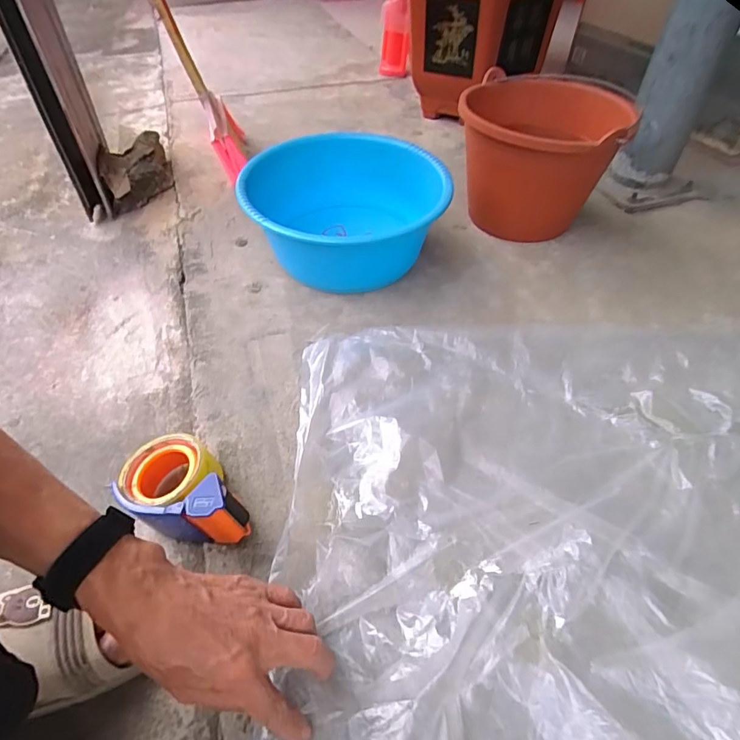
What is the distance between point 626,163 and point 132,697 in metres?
1.09

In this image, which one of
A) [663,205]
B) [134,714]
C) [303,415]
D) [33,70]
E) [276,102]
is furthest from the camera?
[276,102]

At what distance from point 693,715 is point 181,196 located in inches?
40.43

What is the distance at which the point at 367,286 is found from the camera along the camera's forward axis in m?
0.73

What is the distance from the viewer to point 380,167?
2.615ft

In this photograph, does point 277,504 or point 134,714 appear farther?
point 277,504

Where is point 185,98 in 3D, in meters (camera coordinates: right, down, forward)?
(-0.515, -0.756, 1.309)

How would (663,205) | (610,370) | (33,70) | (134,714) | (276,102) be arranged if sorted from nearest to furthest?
1. (134,714)
2. (610,370)
3. (33,70)
4. (663,205)
5. (276,102)

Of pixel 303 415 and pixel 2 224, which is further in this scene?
pixel 2 224

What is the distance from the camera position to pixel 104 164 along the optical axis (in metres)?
0.89

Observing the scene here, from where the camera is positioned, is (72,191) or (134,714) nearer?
(134,714)

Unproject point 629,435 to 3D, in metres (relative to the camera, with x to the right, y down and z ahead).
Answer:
(0.301, 0.076, 0.545)

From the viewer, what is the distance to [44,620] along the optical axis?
15.22 inches

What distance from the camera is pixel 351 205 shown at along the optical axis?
84.0 cm

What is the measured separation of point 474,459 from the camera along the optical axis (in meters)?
0.54

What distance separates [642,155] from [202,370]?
860 millimetres

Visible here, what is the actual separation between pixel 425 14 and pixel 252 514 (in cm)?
119.1

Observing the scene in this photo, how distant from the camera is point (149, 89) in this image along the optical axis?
1.42 m

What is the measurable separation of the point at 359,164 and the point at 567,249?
38.5cm

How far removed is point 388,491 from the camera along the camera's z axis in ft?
1.59

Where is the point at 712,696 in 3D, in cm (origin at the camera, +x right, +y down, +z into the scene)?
(25.7, 24.5, 35.2)

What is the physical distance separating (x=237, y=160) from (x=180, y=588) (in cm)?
82.3

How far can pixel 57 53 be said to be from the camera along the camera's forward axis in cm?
83.5
